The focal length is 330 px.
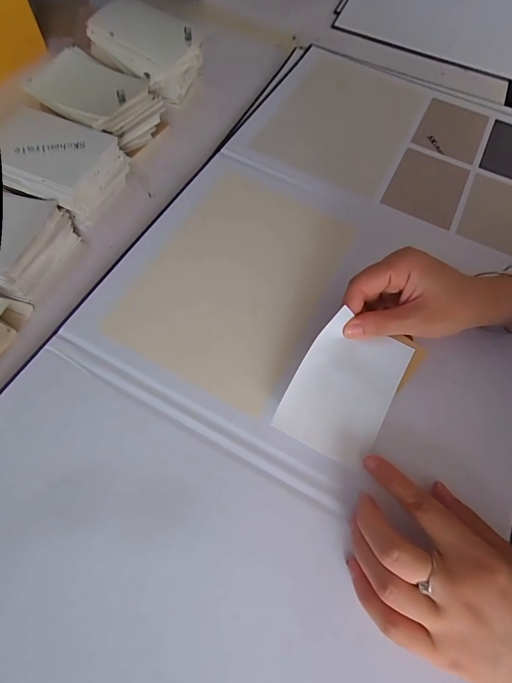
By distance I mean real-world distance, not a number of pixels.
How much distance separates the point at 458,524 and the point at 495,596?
0.119ft

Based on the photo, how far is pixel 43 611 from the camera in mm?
327

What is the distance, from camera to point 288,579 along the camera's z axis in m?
0.43

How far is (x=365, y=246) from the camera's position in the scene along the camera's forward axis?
0.36 m

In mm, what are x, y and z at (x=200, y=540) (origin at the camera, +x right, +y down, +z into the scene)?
(-75, 268, 444)

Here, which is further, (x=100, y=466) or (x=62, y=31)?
(x=62, y=31)

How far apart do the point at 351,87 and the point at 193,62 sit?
216 mm

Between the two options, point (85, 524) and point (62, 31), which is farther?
point (62, 31)

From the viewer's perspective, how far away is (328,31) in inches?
21.05

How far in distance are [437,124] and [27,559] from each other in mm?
711

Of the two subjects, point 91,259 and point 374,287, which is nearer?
point 374,287

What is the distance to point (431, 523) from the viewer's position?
20.7 cm

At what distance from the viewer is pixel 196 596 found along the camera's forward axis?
1.296 feet

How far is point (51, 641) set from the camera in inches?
12.25

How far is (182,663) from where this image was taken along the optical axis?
339 mm

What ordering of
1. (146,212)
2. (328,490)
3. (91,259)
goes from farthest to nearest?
(146,212) → (91,259) → (328,490)

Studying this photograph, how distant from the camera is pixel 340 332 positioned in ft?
0.89

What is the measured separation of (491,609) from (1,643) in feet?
1.28

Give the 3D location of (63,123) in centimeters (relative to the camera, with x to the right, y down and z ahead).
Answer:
(-19.5, -22.1, 33.4)

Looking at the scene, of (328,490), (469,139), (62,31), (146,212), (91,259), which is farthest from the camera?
(62,31)

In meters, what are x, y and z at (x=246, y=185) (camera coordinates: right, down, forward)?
(-0.011, -0.175, 0.370)

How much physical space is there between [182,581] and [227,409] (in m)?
0.28

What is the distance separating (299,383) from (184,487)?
0.32 metres
